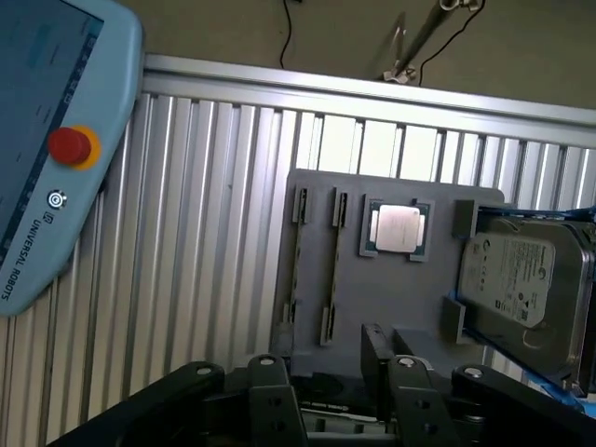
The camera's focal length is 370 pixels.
(1) Which would the camera see as farther away: the ribbed metal table near (206, 234) or the silver hard drive near (526, 280)?
Solution: the ribbed metal table
(2) Check whether the distance from the camera to the grey holder near (372, 308) exceeds 230 mm.
Solution: yes
(3) Could you estimate how far the silver processor near (399, 228) is from the camera in millimeters?
Solution: 336 mm
(4) Point (352, 354) or point (257, 378): which one is farther away from the camera?
Solution: point (352, 354)
(5) How far apart are the light-blue teach pendant near (47, 140) and the silver hard drive near (526, 280) in real space, point to point in millimeters?
Solution: 398 mm
(6) Of point (199, 121) and point (363, 394), which one is farther from the camera?
Solution: point (199, 121)
